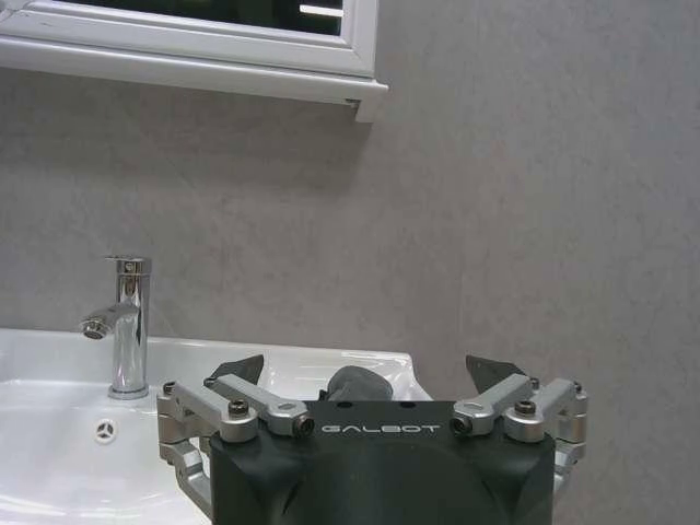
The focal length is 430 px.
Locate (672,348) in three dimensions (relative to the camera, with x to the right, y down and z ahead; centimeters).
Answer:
(56.3, 14.1, 72.5)

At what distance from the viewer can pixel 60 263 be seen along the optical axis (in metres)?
0.64

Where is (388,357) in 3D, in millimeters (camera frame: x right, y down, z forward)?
(70, 141, 664)

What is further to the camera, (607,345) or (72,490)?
(607,345)

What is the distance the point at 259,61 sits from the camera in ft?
1.83

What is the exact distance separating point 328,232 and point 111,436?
40.3 centimetres

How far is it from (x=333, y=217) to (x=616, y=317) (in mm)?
508

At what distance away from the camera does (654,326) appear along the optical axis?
28.46 inches

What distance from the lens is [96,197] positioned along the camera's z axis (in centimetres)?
64.5

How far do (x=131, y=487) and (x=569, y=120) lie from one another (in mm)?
839

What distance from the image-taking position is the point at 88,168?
644 millimetres

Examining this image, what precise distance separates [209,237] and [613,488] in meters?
0.79

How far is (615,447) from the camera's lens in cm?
71.6

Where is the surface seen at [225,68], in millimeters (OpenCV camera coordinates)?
(-152, -255, 548)

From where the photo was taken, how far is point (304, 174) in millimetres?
673

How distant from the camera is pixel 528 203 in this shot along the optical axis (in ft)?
2.31

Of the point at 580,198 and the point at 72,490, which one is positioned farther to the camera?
the point at 580,198

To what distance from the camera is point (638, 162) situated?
72.2cm

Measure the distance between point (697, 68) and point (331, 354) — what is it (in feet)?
2.60

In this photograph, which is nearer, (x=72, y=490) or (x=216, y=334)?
(x=72, y=490)

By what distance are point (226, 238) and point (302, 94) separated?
242mm
